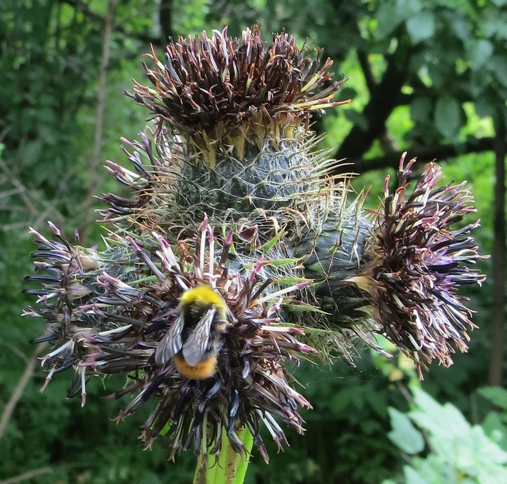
Operator: Work out whether the purple thistle floret @ (423, 265) or the bumblebee @ (195, 333) is the more distant one.
Robot: The purple thistle floret is farther.
Operator: Planning a pinch grasp on the bumblebee @ (195, 333): how wide is it?
Robot: About 0.3 inches, judging by the image.
Operator: What is the true length of the purple thistle floret @ (423, 265), not its size in pixels?
Robot: About 1.6 inches.
Operator: Find the distance between the bumblebee @ (195, 333) and the purple thistle floret @ (423, 265).
Robot: ~1.9 inches
Operator: So how long's the bumblebee @ (195, 333)?
Robot: Around 0.6 inches, longest side.
